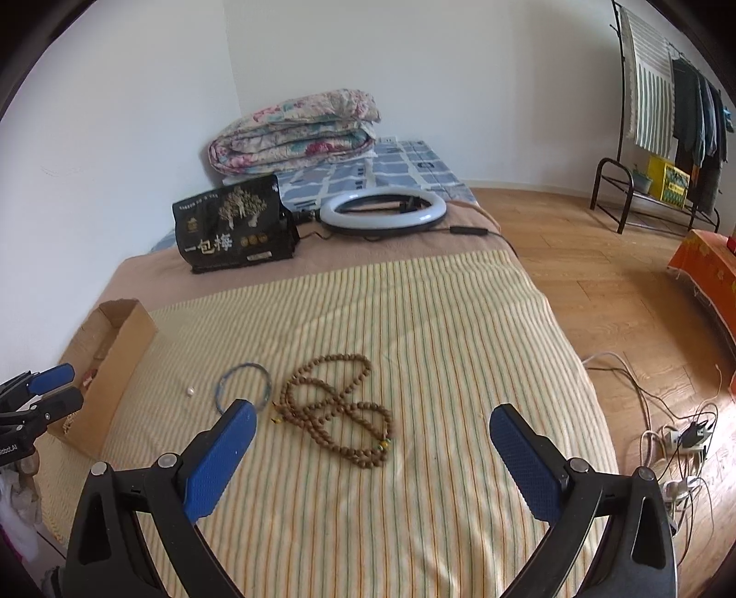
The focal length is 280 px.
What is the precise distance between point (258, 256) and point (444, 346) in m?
0.346

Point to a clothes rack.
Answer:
[628,201]

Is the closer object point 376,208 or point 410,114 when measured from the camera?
point 376,208

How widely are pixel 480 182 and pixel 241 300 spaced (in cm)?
163.9

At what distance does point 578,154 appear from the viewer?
1.238m

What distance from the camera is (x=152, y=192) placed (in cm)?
69.9

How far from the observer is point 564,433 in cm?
19.9

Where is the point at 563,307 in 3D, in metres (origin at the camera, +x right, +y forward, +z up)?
(0.622, 0.756, 0.039)

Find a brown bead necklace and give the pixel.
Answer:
(337,406)

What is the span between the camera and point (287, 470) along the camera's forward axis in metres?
0.213

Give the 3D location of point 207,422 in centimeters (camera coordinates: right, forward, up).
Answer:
(-17.2, 25.1, -10.9)

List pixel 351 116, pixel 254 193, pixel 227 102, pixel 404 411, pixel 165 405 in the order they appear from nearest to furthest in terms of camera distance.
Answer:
pixel 404 411 < pixel 165 405 < pixel 254 193 < pixel 351 116 < pixel 227 102

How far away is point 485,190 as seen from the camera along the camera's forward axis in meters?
1.496

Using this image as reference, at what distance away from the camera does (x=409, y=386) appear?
0.860ft

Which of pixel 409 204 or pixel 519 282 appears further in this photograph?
pixel 409 204

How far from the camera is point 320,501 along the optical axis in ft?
0.631

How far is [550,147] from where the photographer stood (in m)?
1.263

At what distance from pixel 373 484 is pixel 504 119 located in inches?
71.54

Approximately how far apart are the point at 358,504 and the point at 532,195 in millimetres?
1872
